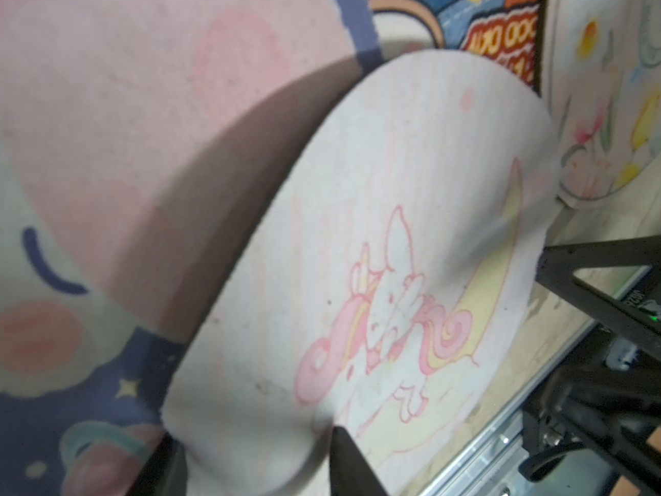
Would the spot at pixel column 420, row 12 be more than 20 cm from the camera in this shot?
no

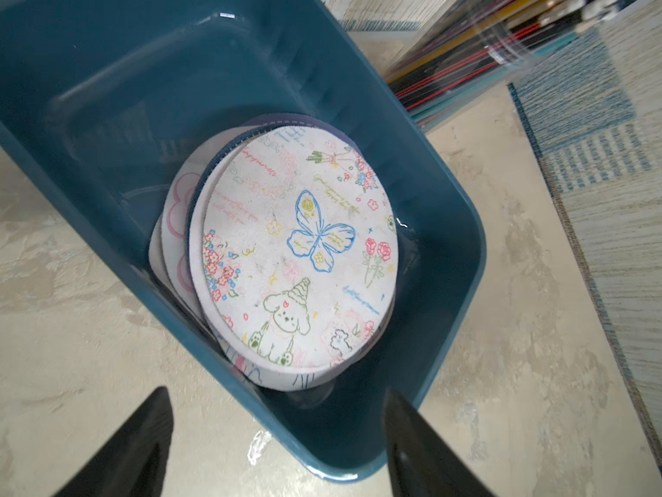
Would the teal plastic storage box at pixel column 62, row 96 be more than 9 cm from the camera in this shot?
yes

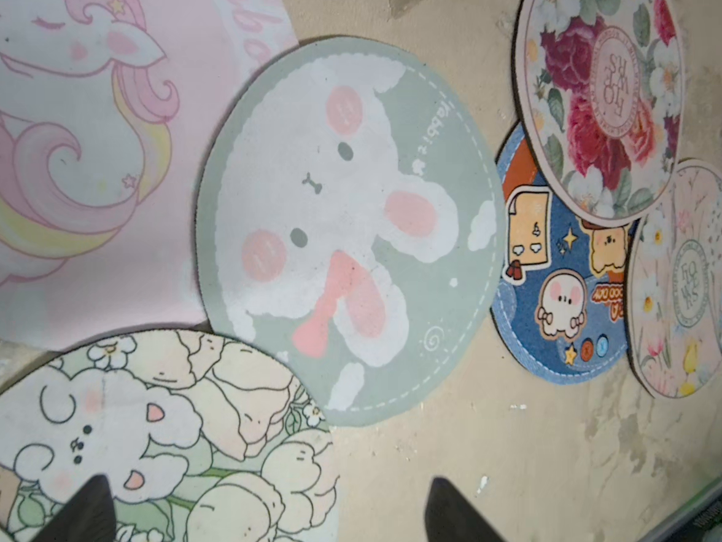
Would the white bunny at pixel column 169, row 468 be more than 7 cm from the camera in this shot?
yes

